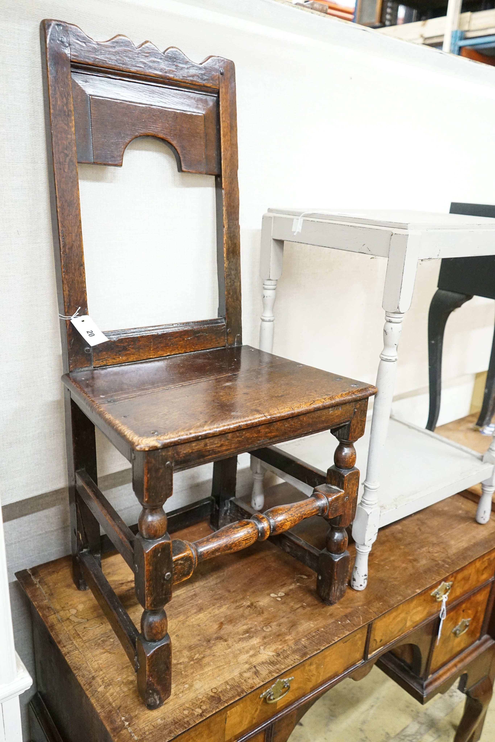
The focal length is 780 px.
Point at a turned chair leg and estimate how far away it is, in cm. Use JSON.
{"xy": [152, 578], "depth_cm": 112.9}
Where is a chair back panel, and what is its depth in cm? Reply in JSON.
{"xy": [104, 133], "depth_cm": 129.6}
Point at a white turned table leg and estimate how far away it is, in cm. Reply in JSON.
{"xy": [375, 452], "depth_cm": 138.9}
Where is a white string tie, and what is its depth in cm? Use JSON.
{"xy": [442, 614], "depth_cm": 155.6}
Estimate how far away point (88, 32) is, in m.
1.286
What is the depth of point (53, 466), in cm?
144.9
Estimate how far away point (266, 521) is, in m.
1.236
